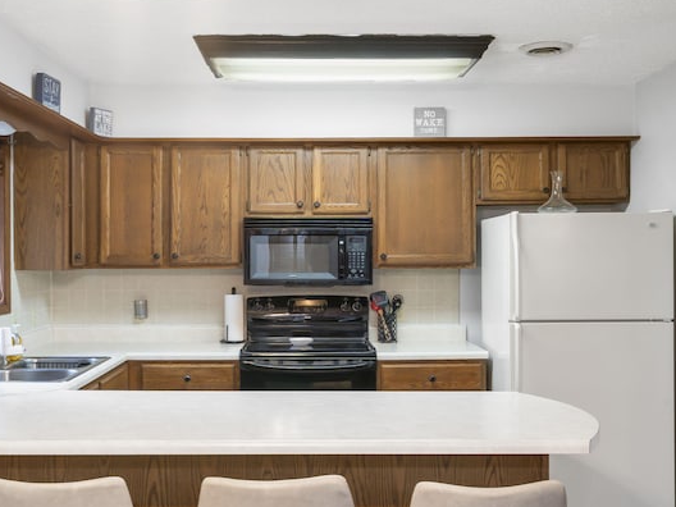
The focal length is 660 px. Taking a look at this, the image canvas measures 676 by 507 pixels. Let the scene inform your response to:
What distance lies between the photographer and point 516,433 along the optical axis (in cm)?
182

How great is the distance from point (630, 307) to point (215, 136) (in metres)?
2.47

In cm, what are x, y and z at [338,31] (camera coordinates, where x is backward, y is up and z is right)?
(-296, 99, 0)

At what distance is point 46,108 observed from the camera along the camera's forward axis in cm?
299

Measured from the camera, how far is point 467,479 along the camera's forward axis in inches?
77.2

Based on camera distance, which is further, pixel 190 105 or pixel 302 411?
pixel 190 105

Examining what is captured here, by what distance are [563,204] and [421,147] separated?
846 millimetres

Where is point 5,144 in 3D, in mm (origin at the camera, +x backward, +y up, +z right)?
(-3514, 593, -1799)

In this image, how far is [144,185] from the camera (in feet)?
12.4

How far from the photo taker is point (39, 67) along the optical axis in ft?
10.4

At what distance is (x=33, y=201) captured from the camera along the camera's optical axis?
358cm

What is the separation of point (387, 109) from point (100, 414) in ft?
8.59

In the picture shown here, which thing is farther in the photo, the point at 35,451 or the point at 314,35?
the point at 314,35

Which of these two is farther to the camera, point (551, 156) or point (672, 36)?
point (551, 156)

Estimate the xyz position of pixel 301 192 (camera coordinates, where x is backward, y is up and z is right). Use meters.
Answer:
(-3.82, 0.35, -0.21)

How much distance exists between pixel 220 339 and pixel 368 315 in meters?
0.93

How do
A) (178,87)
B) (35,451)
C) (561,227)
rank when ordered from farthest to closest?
(178,87), (561,227), (35,451)

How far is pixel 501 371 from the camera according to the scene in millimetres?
3495

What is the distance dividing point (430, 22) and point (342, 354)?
1.77 meters

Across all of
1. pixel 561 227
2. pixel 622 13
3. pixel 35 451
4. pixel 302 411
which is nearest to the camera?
pixel 35 451

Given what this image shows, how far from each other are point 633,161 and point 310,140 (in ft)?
6.15

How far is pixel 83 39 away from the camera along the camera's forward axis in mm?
3064

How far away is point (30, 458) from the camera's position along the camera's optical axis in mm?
1872
